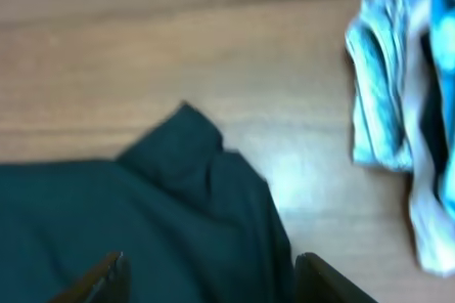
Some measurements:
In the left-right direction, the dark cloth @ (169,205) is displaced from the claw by 47 mm left.
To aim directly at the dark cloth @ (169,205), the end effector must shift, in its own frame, down.
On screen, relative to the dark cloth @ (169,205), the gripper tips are lower.
